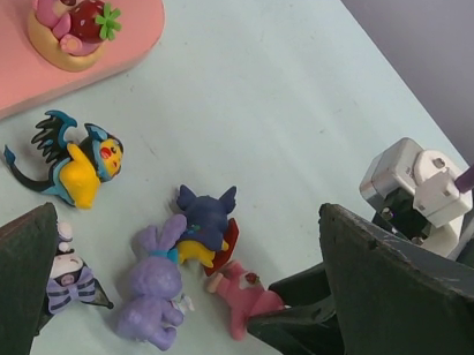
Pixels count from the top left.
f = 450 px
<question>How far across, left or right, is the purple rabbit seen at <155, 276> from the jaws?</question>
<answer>left 21mm</answer>
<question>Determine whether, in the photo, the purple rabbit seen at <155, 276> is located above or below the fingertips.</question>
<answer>below</answer>
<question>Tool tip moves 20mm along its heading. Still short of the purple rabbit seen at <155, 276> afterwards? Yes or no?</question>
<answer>yes</answer>
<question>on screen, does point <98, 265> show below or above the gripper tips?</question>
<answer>below</answer>
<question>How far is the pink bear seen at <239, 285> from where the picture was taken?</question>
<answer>337mm</answer>
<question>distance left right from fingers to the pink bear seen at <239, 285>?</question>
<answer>right 38mm</answer>
